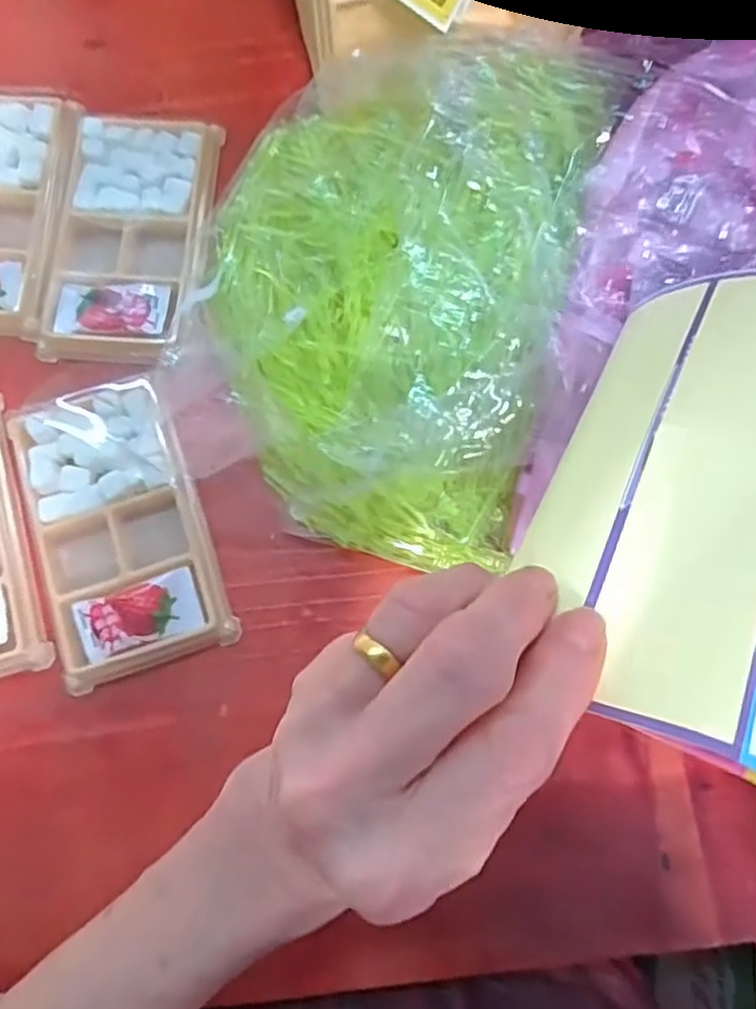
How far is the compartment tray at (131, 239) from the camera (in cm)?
34.6
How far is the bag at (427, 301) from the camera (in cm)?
29.9
